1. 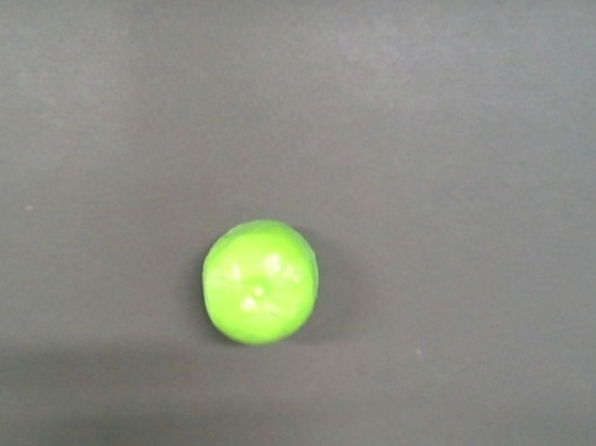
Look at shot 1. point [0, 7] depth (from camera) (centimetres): 37.3
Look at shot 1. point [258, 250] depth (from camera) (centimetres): 33.1
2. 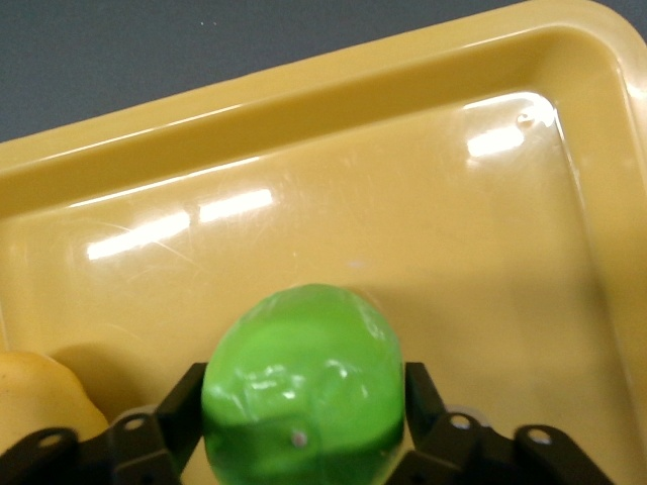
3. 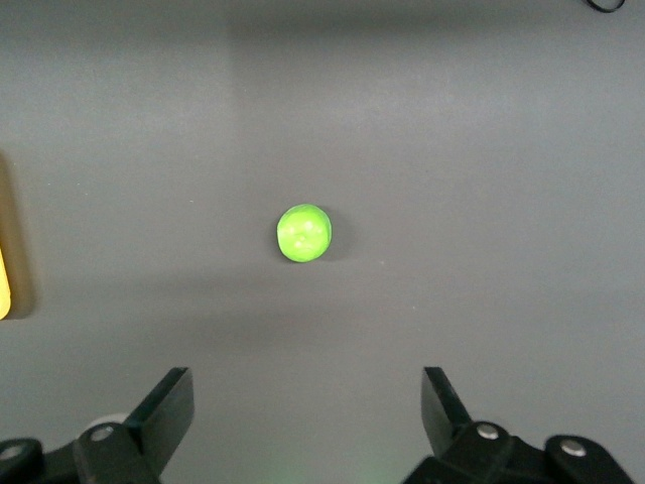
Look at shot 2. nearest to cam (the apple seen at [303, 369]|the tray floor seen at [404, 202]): apple
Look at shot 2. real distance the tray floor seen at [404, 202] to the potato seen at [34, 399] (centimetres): 16.9
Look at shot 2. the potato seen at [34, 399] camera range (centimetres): 14.6
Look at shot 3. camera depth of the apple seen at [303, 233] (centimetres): 51.1
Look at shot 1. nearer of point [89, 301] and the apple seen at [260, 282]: apple seen at [260, 282]
